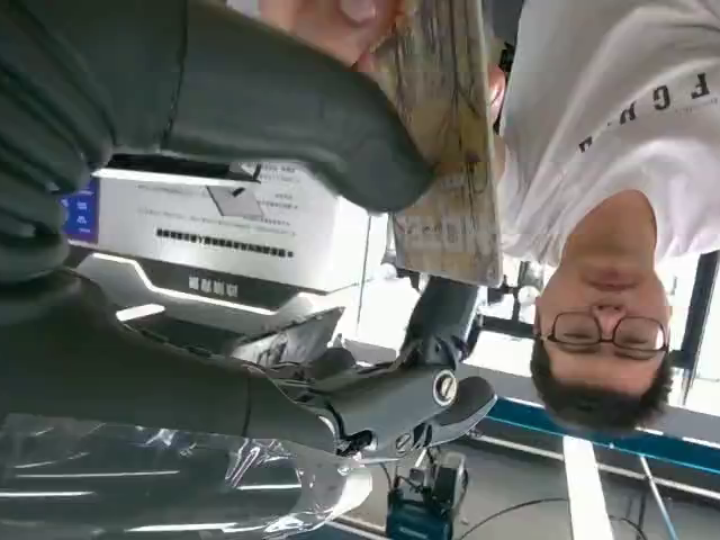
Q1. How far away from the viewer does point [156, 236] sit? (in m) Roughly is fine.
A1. 5.5 m

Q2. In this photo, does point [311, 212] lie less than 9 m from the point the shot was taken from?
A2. yep

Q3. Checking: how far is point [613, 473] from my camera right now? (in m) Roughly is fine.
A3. 3.5 m

